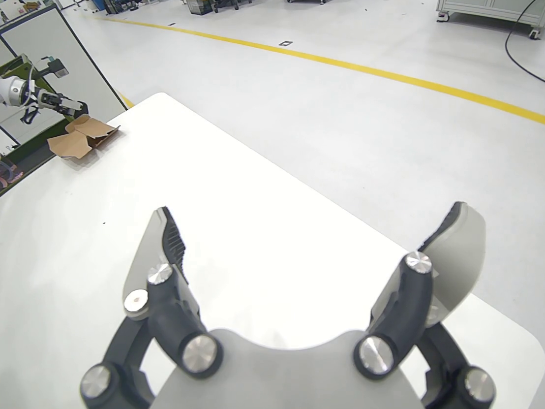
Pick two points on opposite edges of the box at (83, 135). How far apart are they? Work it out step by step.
Actual size ≈ 13.4 cm
Edges: (57, 155), (101, 122)
Apparent size = sqrt((101 - 57)^2 + (155 - 122)^2) = 55 px
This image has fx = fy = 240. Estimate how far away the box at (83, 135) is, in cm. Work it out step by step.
Distance from the camera = focal length * actual size / apparent size = 240 * 13.4 / 55 = 58.5 cm
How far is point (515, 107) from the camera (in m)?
1.356
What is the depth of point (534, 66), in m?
1.617
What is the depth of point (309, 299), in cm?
29.9
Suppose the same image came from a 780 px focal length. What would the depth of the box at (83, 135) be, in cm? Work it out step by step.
Distance from the camera = focal length * actual size / apparent size = 780 * 13.4 / 55 = 190.0 cm
